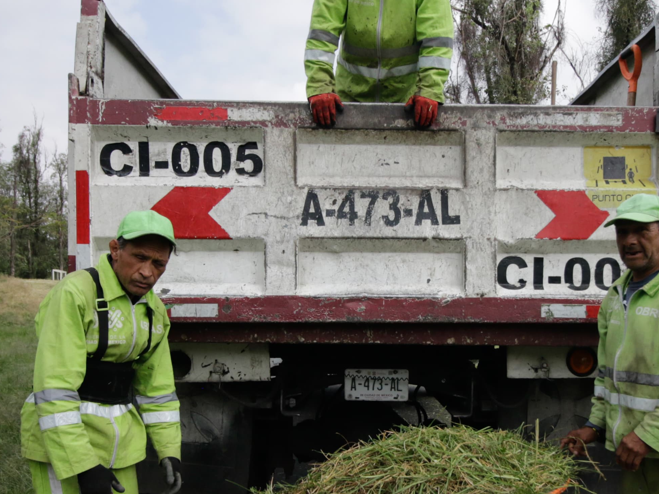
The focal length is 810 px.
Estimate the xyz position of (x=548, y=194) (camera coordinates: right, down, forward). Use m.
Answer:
(1.00, -0.24, 3.69)

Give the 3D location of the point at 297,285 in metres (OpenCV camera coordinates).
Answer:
(-0.14, 0.18, 3.72)

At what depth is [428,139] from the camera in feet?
12.3

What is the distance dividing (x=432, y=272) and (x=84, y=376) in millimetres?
1585

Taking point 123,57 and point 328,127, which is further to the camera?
point 123,57

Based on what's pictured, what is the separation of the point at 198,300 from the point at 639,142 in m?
2.13

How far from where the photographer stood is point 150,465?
12.9 ft

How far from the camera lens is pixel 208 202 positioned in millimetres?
3759

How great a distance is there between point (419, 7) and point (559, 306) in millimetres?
1819

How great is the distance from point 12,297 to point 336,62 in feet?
56.7

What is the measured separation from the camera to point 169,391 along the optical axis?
332cm

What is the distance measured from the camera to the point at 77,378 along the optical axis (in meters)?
2.89

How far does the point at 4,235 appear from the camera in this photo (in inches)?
1111

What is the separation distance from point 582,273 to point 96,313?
211 centimetres

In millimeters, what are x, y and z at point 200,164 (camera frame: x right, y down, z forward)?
(-576, -366, 3768)

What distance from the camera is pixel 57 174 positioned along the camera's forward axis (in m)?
34.9

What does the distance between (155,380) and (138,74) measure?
92.0 inches

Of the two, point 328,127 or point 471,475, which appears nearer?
point 471,475

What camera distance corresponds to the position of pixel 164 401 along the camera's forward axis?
10.8 feet

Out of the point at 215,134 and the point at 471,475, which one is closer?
the point at 471,475

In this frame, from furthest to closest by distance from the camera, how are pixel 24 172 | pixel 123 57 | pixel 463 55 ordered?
pixel 24 172 → pixel 463 55 → pixel 123 57

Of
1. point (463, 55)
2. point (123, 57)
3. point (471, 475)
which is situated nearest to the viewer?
point (471, 475)

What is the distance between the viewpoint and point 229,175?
377 centimetres
